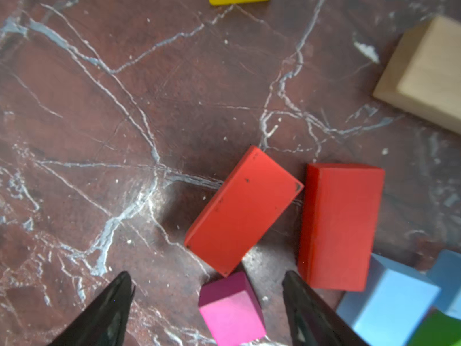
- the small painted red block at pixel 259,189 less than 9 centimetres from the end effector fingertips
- yes
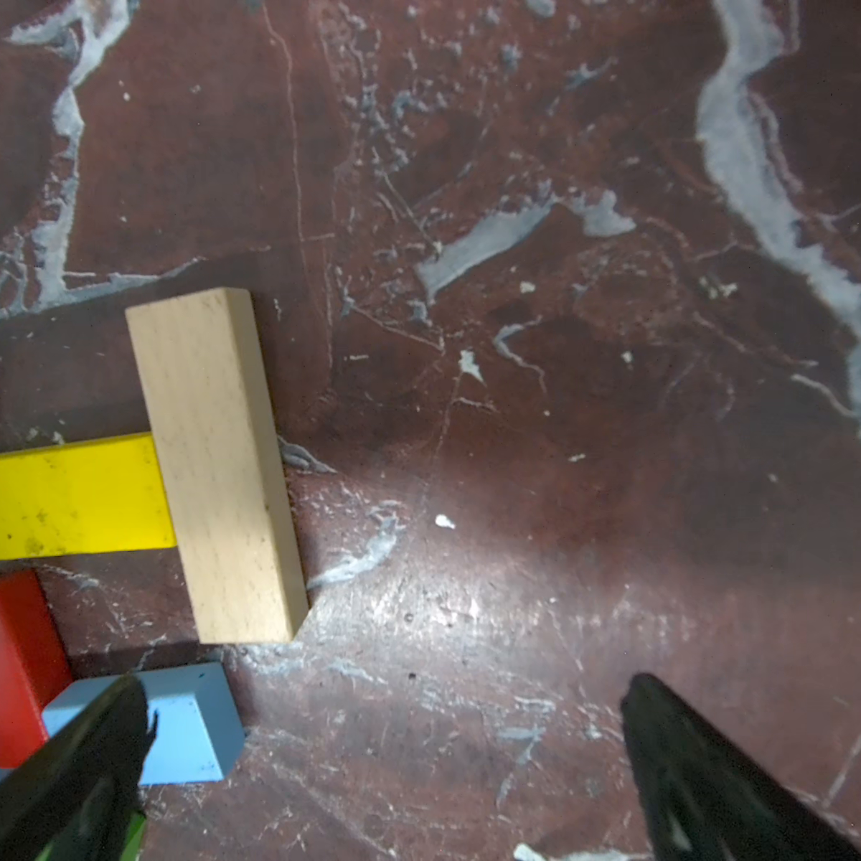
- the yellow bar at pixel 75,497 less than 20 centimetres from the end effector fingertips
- yes
